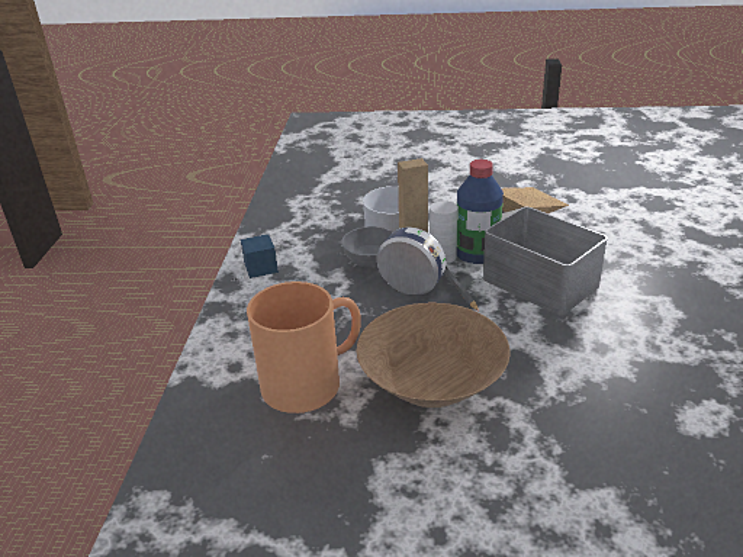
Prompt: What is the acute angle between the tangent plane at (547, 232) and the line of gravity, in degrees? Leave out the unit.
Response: 0

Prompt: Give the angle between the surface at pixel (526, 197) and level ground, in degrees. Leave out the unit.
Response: 15

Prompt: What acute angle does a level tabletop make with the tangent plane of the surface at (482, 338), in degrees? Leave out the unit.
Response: 51

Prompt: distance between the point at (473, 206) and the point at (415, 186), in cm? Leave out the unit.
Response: 8.5

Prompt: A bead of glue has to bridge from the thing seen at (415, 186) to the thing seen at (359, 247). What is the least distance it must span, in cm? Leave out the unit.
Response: 0.9

